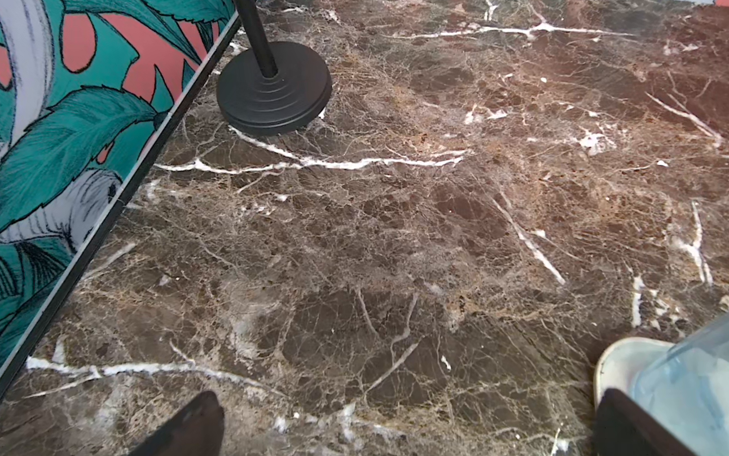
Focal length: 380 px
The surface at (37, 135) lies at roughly 13.0 in from the camera.
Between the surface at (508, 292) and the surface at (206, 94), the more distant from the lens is the surface at (206, 94).
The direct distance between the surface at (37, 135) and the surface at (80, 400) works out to 7.7 in.
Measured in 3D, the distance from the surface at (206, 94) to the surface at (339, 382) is 11.8 in.
